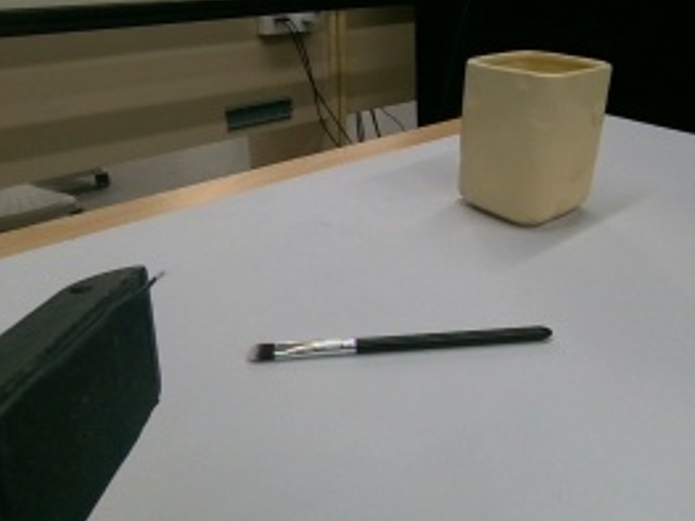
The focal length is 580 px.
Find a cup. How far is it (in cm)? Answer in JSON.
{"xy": [532, 136], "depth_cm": 37.9}
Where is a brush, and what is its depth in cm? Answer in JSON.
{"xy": [402, 342], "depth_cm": 29.1}
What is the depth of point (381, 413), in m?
0.253
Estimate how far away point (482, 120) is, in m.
0.404
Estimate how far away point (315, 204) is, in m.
0.460
